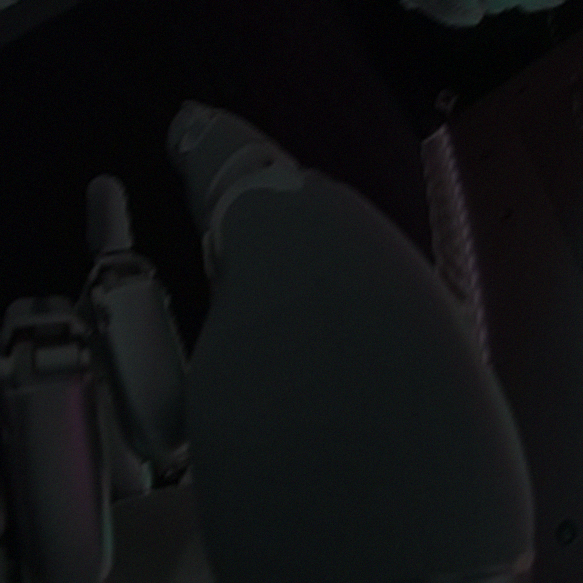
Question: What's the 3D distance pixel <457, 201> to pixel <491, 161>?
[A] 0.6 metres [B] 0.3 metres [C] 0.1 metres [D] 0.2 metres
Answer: [B]

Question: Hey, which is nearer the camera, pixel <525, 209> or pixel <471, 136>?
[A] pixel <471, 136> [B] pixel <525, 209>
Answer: [B]

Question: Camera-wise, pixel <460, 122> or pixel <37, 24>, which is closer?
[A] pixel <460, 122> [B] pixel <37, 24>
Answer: [B]

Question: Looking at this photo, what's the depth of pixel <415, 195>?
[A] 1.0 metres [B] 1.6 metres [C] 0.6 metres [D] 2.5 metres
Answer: [D]

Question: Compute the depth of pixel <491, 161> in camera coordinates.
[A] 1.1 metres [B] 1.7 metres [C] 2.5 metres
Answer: [C]

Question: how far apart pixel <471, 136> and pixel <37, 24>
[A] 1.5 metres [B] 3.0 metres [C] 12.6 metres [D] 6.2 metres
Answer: [B]

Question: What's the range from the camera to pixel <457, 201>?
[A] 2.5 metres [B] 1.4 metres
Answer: [A]

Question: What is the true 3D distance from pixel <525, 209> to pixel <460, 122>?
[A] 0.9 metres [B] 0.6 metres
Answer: [A]

